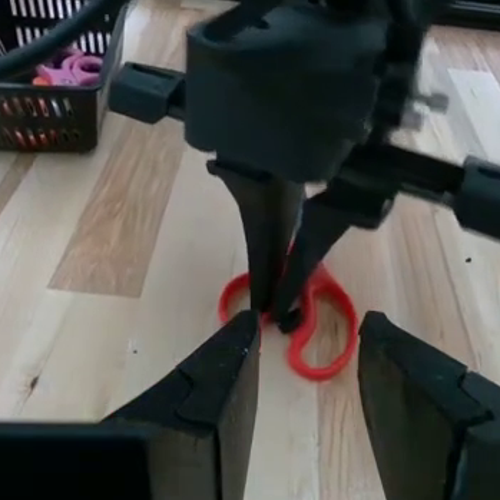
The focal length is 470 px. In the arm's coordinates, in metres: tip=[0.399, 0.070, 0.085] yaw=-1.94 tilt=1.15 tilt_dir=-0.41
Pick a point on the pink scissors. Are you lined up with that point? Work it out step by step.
Pink scissors: pixel (72, 70)
Going straight down, the gripper lands at: (270, 479)
Error right in the image: about -0.146 m
Error up in the image: about 0.273 m
Image right, in the arm's axes = (cos(yaw), sin(yaw)) = (cos(-1.94), sin(-1.94)) = (-0.361, -0.933)
Image up, in the arm's axes = (-sin(yaw), cos(yaw)) = (0.933, -0.361)
Move = error right * image right + error up * image up = -0.146 * (-0.361, -0.933) + 0.273 * (0.933, -0.361) = (0.307, 0.038) m
Target = tip + move = (0.399, 0.070) + (0.307, 0.038) = (0.706, 0.108) m
Length of the move = sqrt(0.307^2 + 0.038^2) = 0.309 m
Lined up (within 0.02 m)? 0.309 >= 0.02, so no
